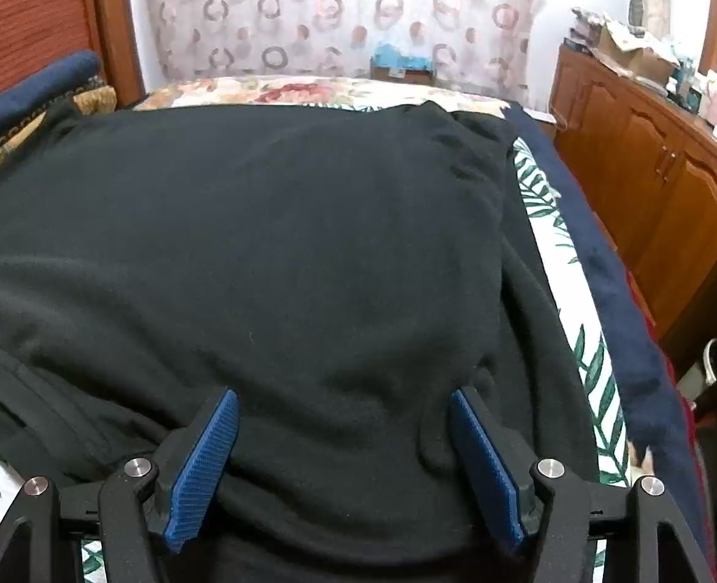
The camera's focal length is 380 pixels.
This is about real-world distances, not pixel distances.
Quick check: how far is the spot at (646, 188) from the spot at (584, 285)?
Around 1302 millimeters
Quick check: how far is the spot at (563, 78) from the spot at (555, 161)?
Around 1221 millimeters
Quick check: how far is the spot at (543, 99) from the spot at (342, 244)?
Around 2239 millimeters
